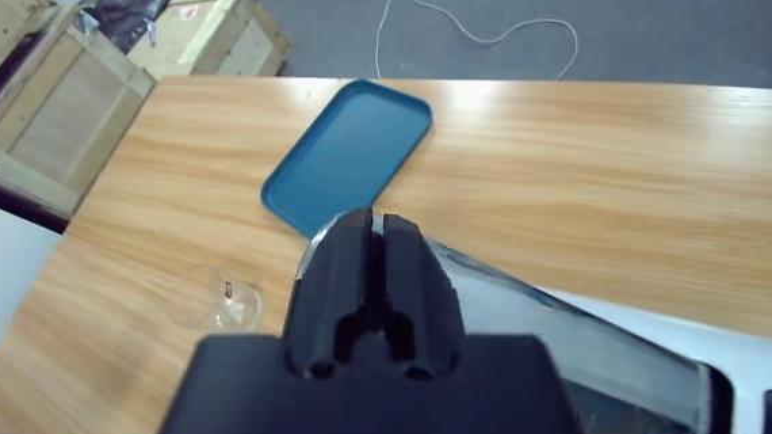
Query: What would a ruler say the teal tray seen at (344, 153) is, lengthwise in mm? Return JSON.
Result: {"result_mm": 235}
Query: what is distance of the teal tray seen at (344, 153) to the camera
Answer in mm. Return JSON.
Result: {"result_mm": 554}
